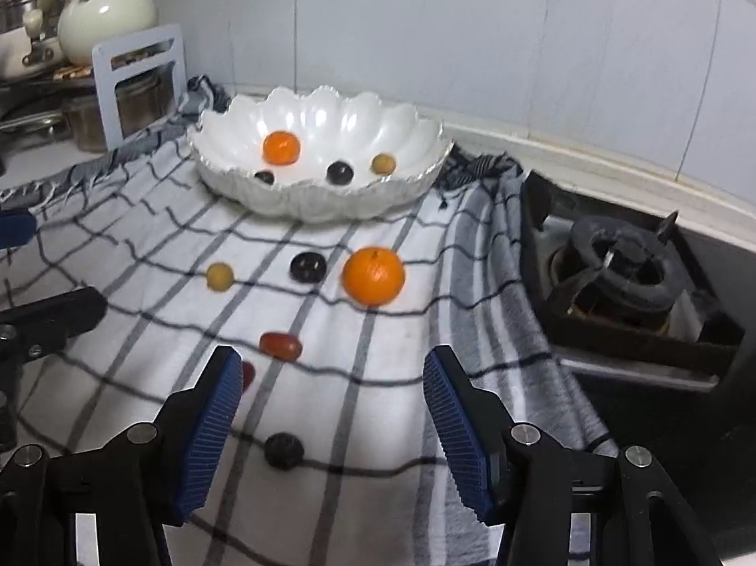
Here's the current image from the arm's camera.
> To grasp the orange fruit @ (372, 277), what opening width is needed? Answer in millimeters. Digits only.
44
> Can you tell me which is farther away, the white scalloped bowl or the orange fruit @ (372, 277)?
white scalloped bowl
> What distance separates the dark fruit @ (310, 264) from the camera? Answer in millimeters. Digits only.
313
